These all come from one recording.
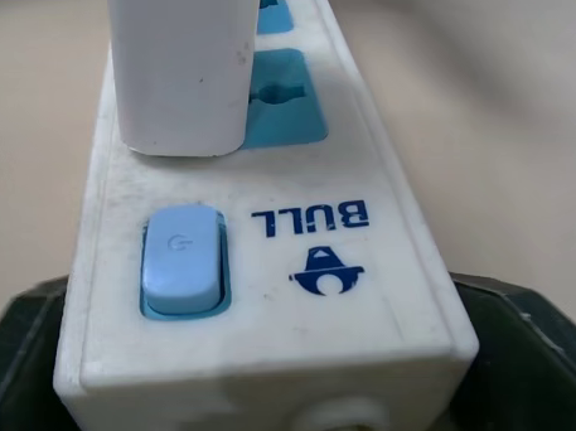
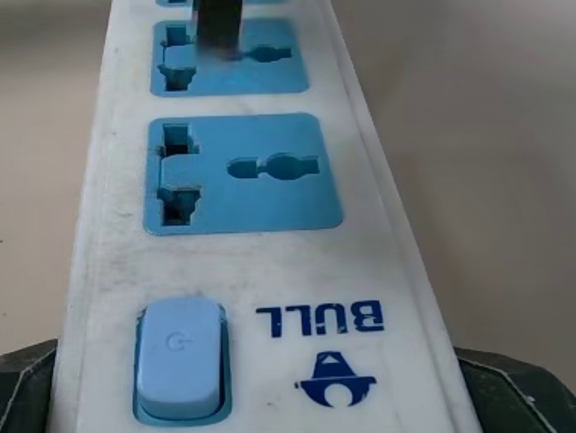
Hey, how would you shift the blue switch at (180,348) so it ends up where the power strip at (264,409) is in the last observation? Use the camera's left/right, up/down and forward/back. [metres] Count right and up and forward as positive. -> (0.011, -0.007, -0.003)
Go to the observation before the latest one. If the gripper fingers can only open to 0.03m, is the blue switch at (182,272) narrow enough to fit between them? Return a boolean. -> true
